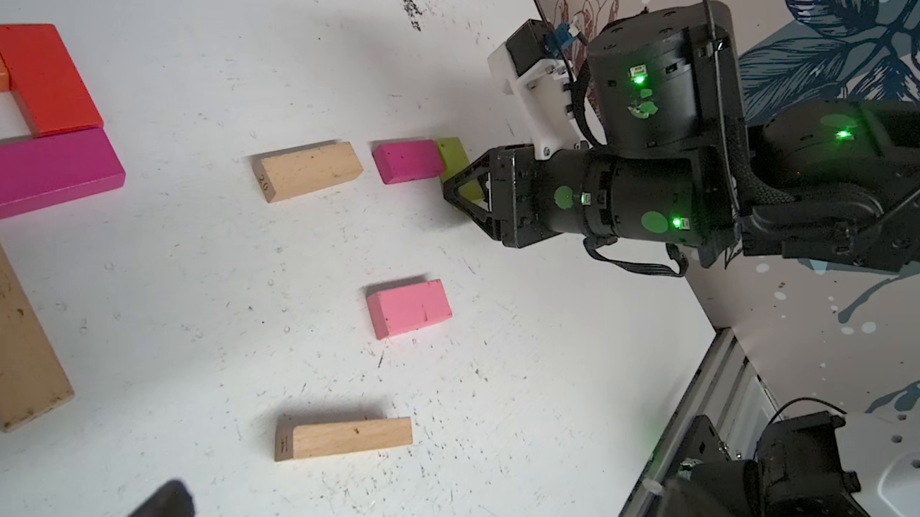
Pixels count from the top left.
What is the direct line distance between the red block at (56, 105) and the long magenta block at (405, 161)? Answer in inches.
8.9 in.
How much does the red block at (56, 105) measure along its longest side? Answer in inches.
2.4 in.
